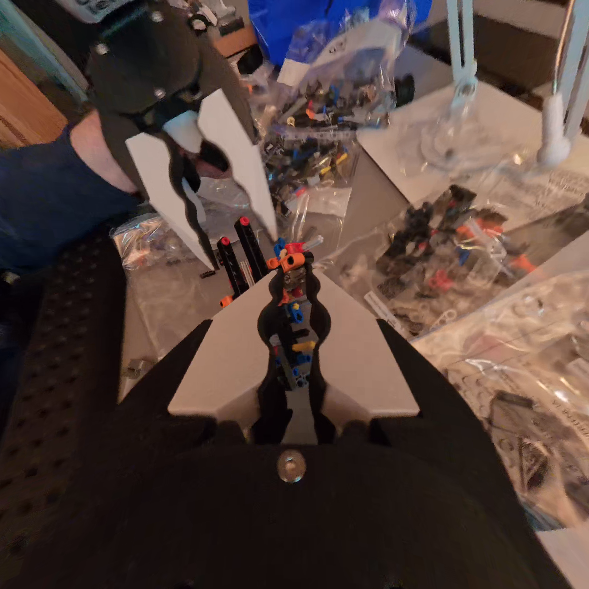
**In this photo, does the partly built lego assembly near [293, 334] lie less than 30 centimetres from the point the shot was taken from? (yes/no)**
yes

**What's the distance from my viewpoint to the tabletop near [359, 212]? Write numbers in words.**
twenty-six centimetres

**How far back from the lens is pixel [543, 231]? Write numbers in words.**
nineteen centimetres

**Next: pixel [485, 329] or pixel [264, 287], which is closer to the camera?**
pixel [264, 287]

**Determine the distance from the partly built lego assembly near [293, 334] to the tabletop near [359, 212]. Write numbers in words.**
seventeen centimetres

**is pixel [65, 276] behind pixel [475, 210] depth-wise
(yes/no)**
yes

